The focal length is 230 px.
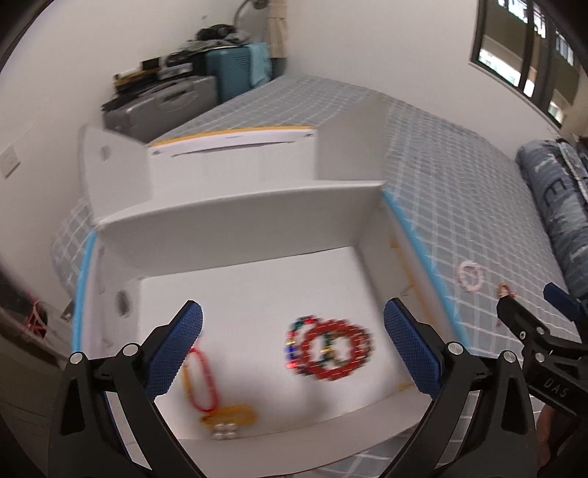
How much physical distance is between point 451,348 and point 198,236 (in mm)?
241

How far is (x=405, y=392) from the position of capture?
203 mm

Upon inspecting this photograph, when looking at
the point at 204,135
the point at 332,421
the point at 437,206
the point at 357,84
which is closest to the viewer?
the point at 332,421

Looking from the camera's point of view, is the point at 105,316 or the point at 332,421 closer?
the point at 105,316

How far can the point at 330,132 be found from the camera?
366 millimetres

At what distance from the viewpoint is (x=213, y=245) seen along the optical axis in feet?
0.824

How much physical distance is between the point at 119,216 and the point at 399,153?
709 mm

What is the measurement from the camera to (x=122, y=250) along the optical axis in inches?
8.34

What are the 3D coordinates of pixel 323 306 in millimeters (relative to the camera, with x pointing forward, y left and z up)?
(273, -39, -81)

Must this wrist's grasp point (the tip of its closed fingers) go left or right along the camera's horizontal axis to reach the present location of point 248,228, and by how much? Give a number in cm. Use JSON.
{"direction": "left", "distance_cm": 4.7}

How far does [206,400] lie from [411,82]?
4.383ft

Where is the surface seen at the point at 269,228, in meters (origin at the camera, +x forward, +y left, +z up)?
(0.252, 0.025, 0.015)

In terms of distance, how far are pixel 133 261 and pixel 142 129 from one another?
22.67 inches

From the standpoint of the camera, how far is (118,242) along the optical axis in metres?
0.201

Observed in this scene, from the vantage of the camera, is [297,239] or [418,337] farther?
[297,239]

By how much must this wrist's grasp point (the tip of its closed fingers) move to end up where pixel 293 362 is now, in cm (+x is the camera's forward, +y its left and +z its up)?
(9.4, -0.2, -9.9)

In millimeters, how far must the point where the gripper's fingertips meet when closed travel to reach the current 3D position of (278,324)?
140

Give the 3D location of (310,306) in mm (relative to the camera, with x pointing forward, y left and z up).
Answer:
(271, -23, -80)

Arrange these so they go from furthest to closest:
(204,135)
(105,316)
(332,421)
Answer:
(204,135), (332,421), (105,316)

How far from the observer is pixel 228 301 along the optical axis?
265 millimetres

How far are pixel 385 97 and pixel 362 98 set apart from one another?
0.151m

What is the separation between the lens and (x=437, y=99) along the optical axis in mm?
788

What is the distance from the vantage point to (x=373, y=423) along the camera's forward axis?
180 millimetres

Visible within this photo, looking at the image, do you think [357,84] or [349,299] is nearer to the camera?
[349,299]

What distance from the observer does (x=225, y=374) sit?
213 mm

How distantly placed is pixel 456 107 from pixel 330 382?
1268mm

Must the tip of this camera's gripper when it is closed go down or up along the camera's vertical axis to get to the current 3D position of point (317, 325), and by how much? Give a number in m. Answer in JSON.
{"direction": "down", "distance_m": 0.063}
